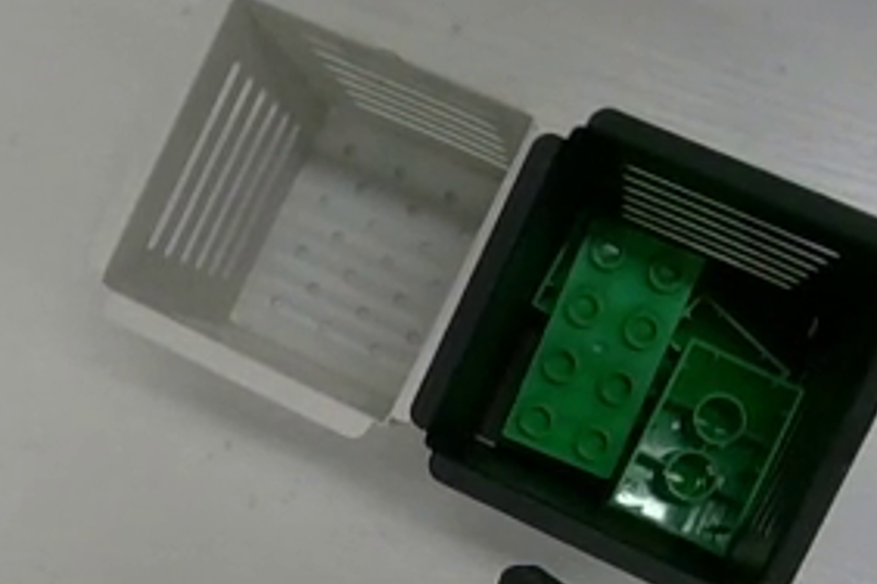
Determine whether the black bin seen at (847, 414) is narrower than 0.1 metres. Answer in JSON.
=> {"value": true}
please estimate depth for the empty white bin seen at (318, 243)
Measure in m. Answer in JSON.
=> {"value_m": 0.377}
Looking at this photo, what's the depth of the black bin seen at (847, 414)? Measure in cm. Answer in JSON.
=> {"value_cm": 24.3}
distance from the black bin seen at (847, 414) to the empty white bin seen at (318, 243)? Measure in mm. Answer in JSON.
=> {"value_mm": 176}
